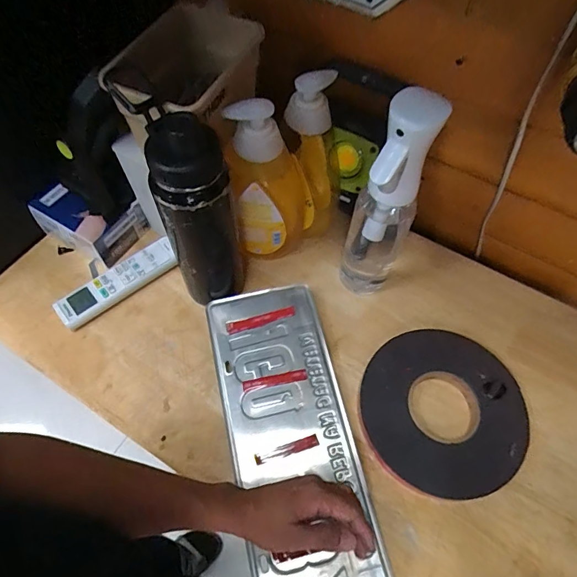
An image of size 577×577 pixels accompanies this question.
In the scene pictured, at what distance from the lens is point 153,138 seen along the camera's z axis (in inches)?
14.89

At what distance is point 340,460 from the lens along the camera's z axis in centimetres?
47.1

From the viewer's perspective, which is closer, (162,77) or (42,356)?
(162,77)

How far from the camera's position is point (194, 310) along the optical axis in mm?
567

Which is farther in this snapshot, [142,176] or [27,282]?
[27,282]

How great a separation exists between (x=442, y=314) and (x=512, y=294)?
0.103 meters

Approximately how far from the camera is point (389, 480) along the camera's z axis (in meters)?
0.466

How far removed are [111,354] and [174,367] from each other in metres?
0.084

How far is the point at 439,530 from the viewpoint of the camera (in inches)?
17.60

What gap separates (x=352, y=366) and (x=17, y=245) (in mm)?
481

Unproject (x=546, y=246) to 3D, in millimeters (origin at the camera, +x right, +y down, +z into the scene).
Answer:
(365, -60, 596)

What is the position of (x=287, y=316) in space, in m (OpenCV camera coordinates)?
(-0.001, 0.036, 0.544)

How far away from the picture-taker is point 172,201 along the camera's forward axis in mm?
388

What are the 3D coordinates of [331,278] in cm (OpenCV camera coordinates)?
(6.1, -1.4, 59.5)

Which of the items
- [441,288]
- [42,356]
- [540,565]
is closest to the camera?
[540,565]

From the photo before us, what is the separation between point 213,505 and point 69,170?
0.429 metres

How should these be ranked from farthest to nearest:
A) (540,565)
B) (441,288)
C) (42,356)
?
(441,288) > (42,356) > (540,565)

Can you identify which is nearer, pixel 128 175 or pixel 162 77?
pixel 162 77

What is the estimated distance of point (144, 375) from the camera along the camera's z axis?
1.692ft

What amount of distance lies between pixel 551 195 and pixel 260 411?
453 mm

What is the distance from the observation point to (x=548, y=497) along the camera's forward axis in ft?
1.521

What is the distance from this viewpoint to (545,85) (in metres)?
0.433

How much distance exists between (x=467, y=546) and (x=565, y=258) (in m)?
0.403
